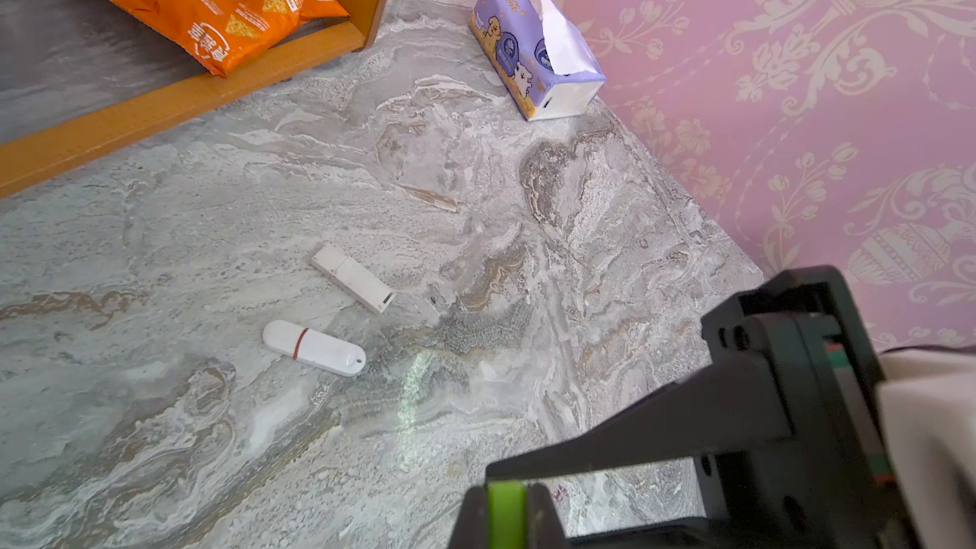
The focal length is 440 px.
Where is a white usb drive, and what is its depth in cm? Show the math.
Pixel: (359, 282)
Edge pixels: (318, 250), (387, 304)
Size in the image = sqrt((387 - 318)^2 + (304 - 250)^2) = 88 px
Physical size: about 5.5 cm
Depth = focal length * physical size / size in the image = 440 * 5.5 / 88 = 27.5 cm
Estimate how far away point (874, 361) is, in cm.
10.9
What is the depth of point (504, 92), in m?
0.478
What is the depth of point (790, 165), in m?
0.568
